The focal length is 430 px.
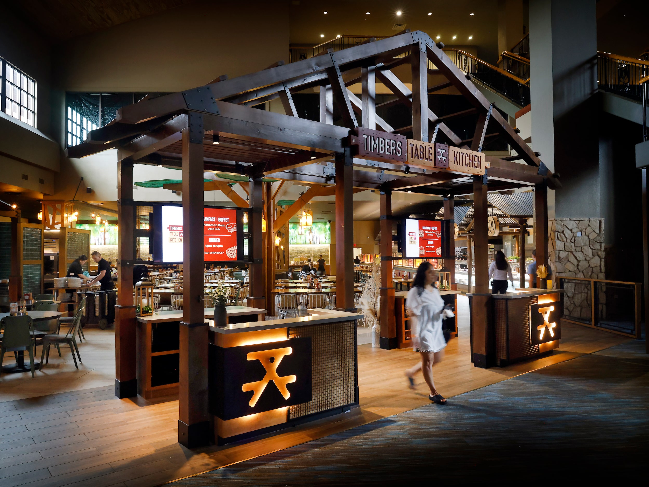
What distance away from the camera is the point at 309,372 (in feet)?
14.1

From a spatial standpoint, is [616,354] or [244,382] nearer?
[244,382]

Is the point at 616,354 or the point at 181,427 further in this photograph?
the point at 616,354

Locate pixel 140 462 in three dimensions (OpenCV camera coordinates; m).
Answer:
(-1.46, 1.73, 3.39)

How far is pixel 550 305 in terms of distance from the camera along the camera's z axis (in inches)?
286

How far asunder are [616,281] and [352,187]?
681 cm

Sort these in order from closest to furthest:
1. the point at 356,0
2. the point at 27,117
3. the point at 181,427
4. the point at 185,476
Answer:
1. the point at 185,476
2. the point at 181,427
3. the point at 27,117
4. the point at 356,0

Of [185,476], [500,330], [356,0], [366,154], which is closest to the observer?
[185,476]

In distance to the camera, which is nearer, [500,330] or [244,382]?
[244,382]

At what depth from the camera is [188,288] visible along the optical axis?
147 inches

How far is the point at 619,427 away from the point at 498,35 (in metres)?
15.9

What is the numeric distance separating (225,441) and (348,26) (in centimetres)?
1664

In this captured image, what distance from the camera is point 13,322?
5668 mm

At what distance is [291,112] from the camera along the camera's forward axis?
189 inches

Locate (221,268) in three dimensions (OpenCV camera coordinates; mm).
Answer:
(-4714, 1118, 19635)

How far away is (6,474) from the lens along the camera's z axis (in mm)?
3174

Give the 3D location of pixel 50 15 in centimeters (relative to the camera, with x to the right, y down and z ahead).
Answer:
(-770, -641, 1194)

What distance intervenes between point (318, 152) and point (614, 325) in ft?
26.9

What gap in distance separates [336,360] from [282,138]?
236cm

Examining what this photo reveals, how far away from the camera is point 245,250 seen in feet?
39.3

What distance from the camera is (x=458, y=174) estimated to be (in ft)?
21.3

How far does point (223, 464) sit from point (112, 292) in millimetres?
8040

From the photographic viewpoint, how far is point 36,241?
39.4 ft
